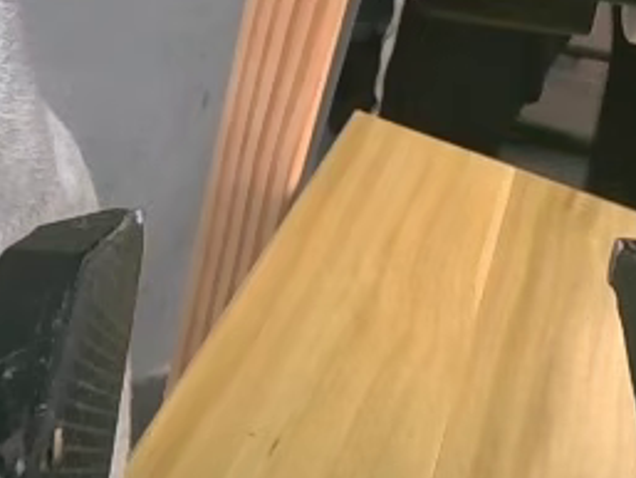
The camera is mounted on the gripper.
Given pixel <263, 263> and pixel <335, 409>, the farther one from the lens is pixel <263, 263>.
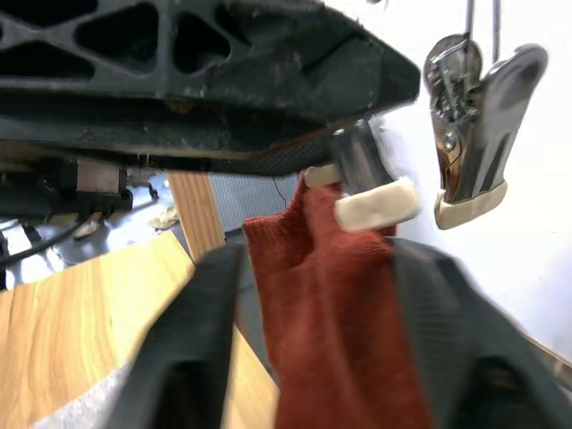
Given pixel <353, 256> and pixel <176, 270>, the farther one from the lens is pixel <176, 270>.
